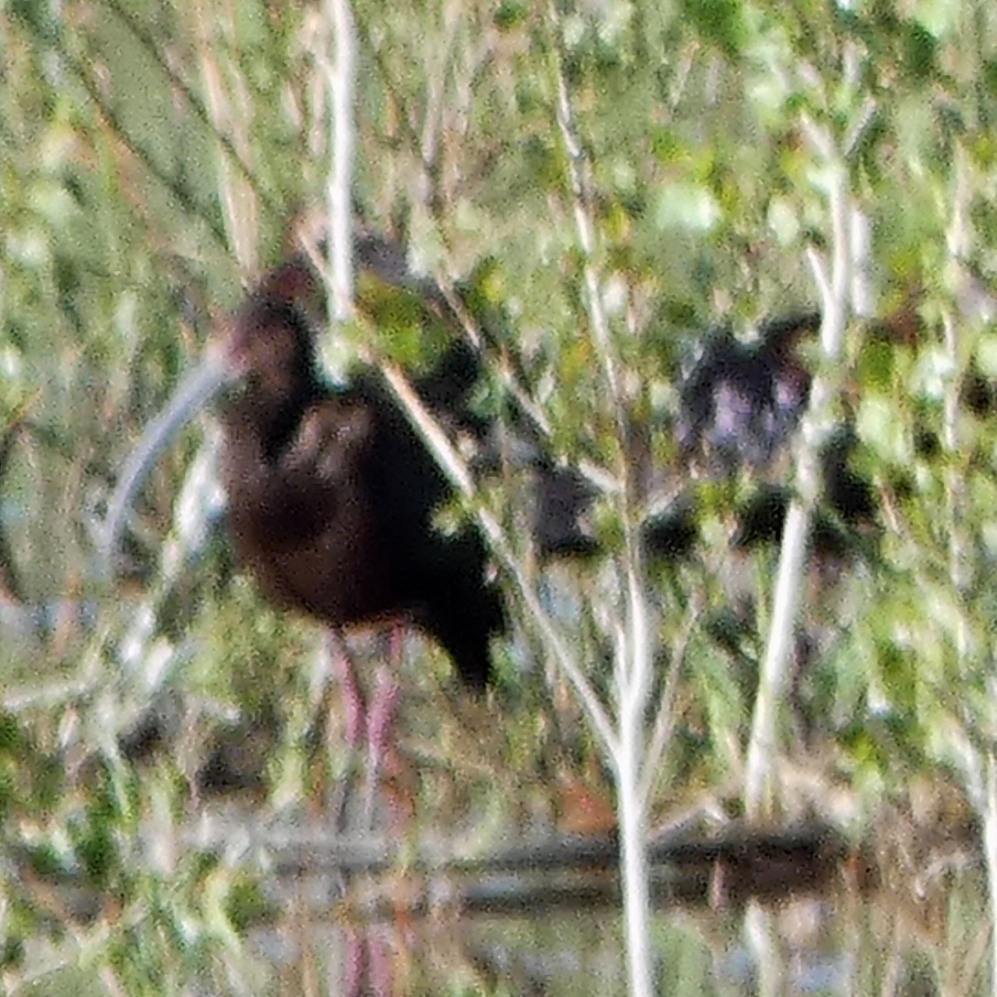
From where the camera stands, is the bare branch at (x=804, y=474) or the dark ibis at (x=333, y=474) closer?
the bare branch

